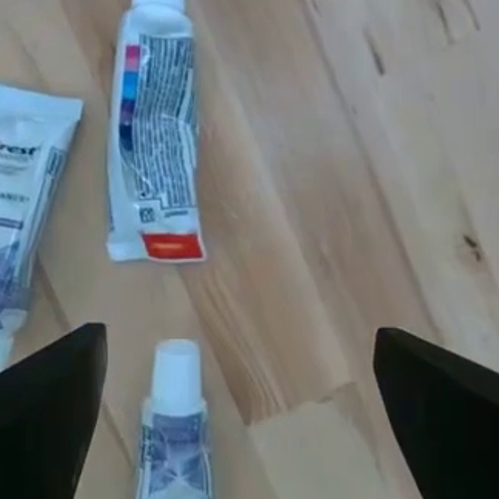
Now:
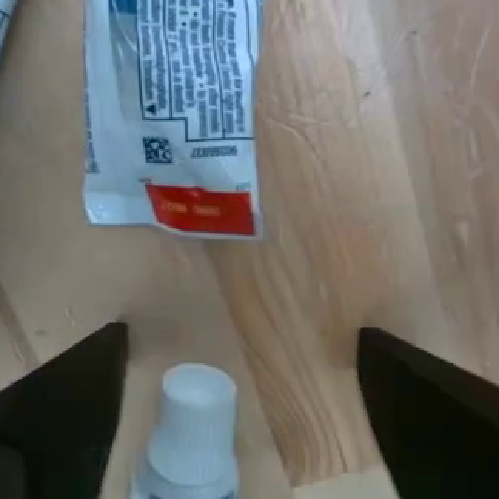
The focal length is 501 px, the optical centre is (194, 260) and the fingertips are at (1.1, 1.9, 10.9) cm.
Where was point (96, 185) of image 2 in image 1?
[114, 239]
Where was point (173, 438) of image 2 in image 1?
[164, 377]
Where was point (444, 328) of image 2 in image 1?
[323, 309]
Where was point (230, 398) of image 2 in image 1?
[196, 352]
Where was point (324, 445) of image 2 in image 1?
[263, 395]
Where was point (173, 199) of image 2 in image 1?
[156, 241]
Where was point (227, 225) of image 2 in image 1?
[186, 253]
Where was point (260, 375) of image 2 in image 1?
[217, 348]
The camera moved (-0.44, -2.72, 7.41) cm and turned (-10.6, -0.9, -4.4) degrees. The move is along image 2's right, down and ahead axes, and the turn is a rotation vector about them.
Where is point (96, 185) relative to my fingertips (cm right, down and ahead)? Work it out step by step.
In image 1: (114, 239)
Lens distortion: small
Without the rotation = (114, 239) rotated by (10.6, 0.9, 4.4) degrees = (126, 139)
Shift in y = 139 - 185 = -46 px
Pixels from centre = 139 - 260 = -121 px
Depth = (focal length * move down - pixels from centre * move ahead) / shift = (501 * (-2.72) - (-121) * 7.41) / (-46) = (-1362.72 - (-896.61)) / (-46) = -466.11 / (-46) = 10.1 cm
Right of the camera = (x - centre x) * depth / focal length = (96 - 194) * 10.1 / 501 = -2.0 cm
Down from the camera = (y - centre y) * depth / focal length = (185 - 260) * 10.1 / 501 = -1.5 cm
From the fingertips = (right, down, depth) - fingertips = (-2.0, -1.5, 10.1) - (1.1, 1.9, 10.9) = (-3.1, -3.4, -0.8) cm
Would closing now pinch that exact spot? no
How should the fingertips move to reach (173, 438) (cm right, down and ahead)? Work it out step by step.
In image 1: (164, 377)
Lens distortion: small
Without the rotation = (164, 377) rotated by (10.6, 0.9, 4.4) degrees = (167, 280)
Shift in y = 280 - 438 = -158 px
Pixels from centre = 280 - 260 = 20 px
Depth = (focal length * move down - pixels from centre * move ahead) / shift = (501 * (-2.72) - 20 * 7.41) / (-158) = (-1362.72 - 148.2) / (-158) = -1510.92 / (-158) = 9.6 cm
Right of the camera = (x - centre x) * depth / focal length = (173 - 194) * 9.6 / 501 = -0.4 cm
Down from the camera = (y - centre y) * depth / focal length = (438 - 260) * 9.6 / 501 = 3.4 cm
From the fingertips = (right, down, depth) - fingertips = (-0.4, 3.4, 9.6) - (1.1, 1.9, 10.9) = (-1.5, 1.5, -1.3) cm
Would closing now pinch that exact spot? yes
